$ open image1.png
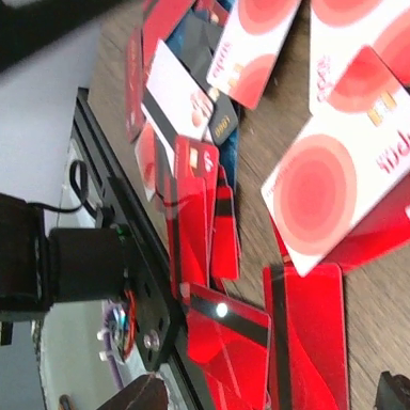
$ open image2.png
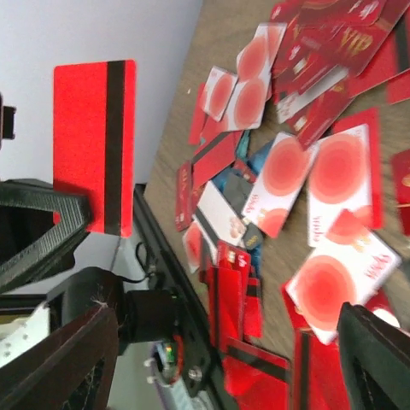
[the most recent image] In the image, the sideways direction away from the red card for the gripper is right.
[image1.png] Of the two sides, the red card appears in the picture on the right.
